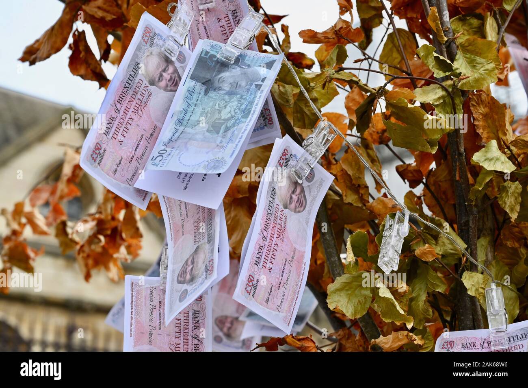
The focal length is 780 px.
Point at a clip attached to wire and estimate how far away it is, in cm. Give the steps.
Pixel: (496, 317)
Endpoints: (493, 282), (499, 349)
Apparent size = √((499 − 493)² + (349 − 282)²) = 67 px
Physical size ≈ 5.3 cm
Depth = focal length × physical size / apparent size = 780 × 5.3 / 67 = 61.7 cm
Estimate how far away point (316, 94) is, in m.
0.658
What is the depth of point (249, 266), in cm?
58.8
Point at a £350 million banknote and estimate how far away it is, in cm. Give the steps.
Pixel: (280, 237)
Endpoints: (267, 319), (296, 144)
Apparent size = √((296 − 267)² + (319 − 144)²) = 177 px
Physical size ≈ 14.0 cm
Depth = focal length × physical size / apparent size = 780 × 14.0 / 177 = 61.7 cm
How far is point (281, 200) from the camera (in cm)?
61.6
